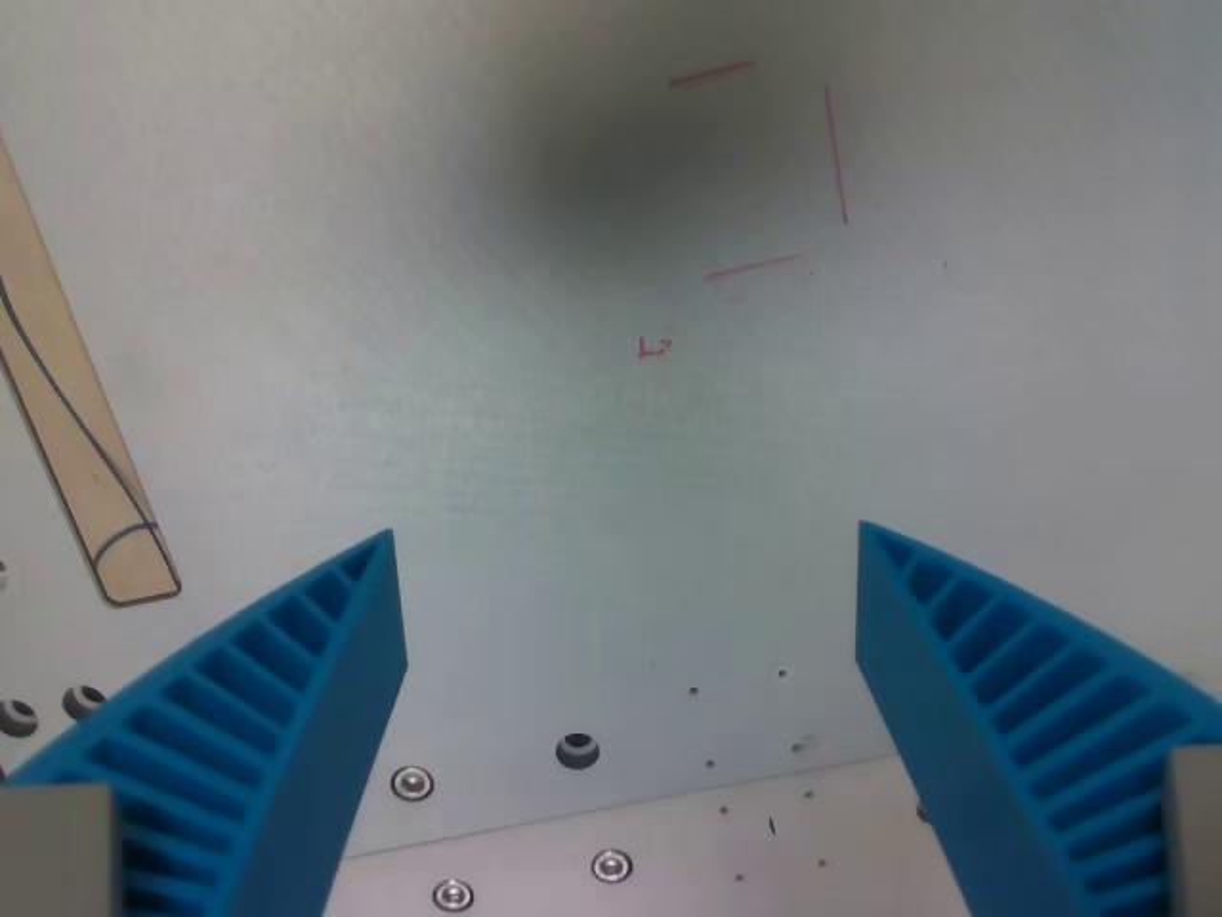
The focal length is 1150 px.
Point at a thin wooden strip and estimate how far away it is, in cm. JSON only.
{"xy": [67, 411], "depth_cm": 46.4}
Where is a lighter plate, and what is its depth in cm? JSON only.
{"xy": [631, 853], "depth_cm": 58.0}
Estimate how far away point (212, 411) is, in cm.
46.5
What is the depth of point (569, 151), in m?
0.42
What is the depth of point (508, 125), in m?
0.42
